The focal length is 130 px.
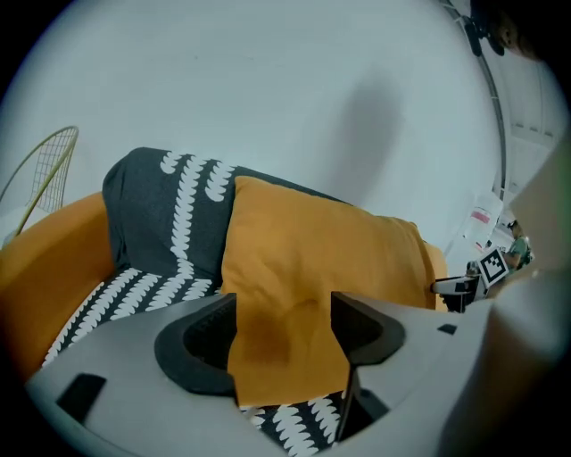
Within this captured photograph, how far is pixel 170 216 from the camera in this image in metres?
0.25

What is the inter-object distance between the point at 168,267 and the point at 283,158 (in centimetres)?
41.2

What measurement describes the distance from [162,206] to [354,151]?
1.706 ft

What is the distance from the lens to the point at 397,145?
0.35 meters

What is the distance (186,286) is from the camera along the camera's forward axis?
0.28 metres

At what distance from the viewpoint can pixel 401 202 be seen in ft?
1.50

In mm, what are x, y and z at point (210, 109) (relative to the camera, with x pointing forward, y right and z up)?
(241, -190, 284)

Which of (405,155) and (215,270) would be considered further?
(405,155)

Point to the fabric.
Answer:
[313,260]

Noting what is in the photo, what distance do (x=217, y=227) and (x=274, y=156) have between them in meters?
0.22

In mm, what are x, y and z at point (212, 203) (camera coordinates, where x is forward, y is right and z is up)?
(275, -166, 48)

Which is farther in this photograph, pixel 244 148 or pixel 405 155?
pixel 405 155

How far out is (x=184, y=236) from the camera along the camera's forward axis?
0.877ft

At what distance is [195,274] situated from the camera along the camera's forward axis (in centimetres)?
30.5

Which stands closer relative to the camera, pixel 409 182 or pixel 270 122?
pixel 270 122

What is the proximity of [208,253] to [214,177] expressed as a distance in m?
0.18

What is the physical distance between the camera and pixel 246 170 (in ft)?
0.99

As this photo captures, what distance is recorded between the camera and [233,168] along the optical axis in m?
0.29
